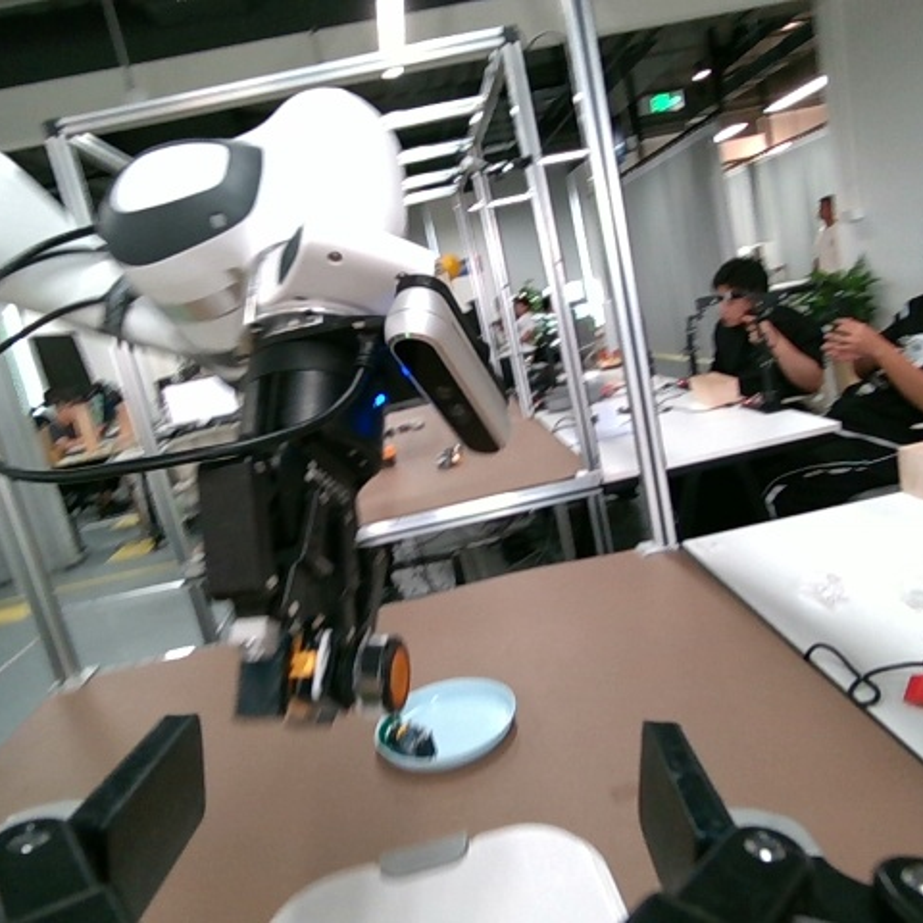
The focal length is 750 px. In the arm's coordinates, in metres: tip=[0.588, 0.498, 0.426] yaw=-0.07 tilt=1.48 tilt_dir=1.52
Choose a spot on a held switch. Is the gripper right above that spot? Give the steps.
Held switch: at (362, 675)
Going straight down, the gripper lands: below the picture
Offset right in the picture ≈ -0.066 m
Offset up in the picture ≈ 0.205 m
Picture right, in the arm's axes = (cos(yaw), sin(yaw)) = (cos(-0.07), sin(-0.07)) = (0.998, -0.070)
Picture up, in the arm's axes = (-sin(yaw), cos(yaw)) = (0.070, 0.998)
Move = offset right × picture right + offset up × picture up = -0.066 × (0.998, -0.070) + 0.205 × (0.070, 0.998) = (-0.052, 0.209) m
Target = tip + move = (0.588, 0.498) + (-0.052, 0.209) = (0.536, 0.707) m
Distance to move = √((-0.052)² + 0.209²) = 0.215 m
Lined up (within 0.02 m)? 0.215 ≥ 0.02, so no
